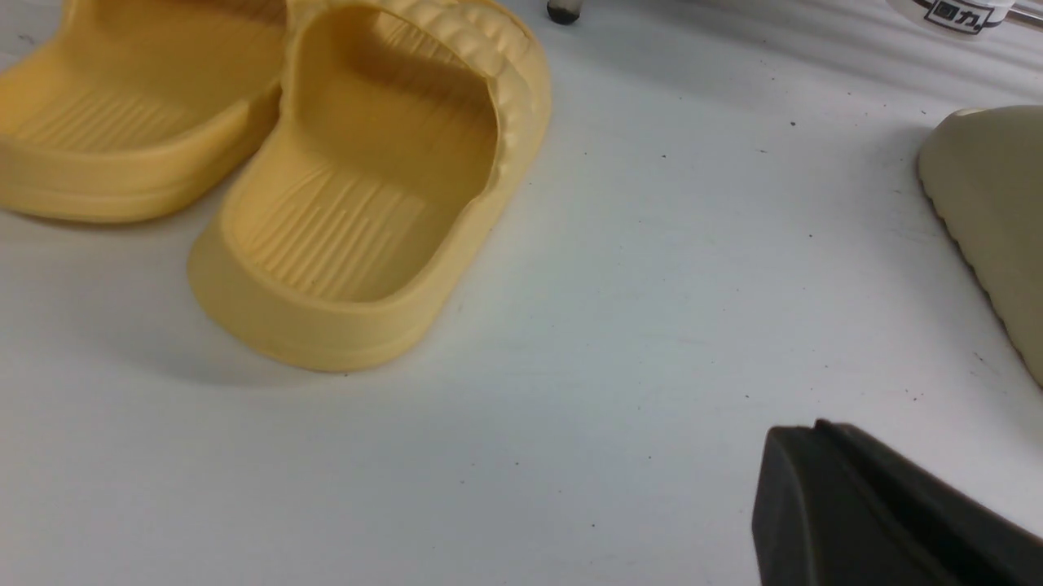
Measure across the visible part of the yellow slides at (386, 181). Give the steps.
Physical span ≈ 9.1 cm
Edge pixels: (268, 136), (496, 223)
Span in the image = √((496 - 268)² + (223 - 136)²) = 244 px
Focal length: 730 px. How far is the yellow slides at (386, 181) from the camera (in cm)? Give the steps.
Depth = focal length · physical span / span in the image = 730 · 9.1 / 244 = 27.2 cm
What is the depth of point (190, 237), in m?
0.27
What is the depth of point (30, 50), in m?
0.33
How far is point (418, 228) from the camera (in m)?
0.28
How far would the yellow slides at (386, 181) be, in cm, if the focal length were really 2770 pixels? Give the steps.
Depth = focal length · physical span / span in the image = 2770 · 9.1 / 244 = 103.3 cm
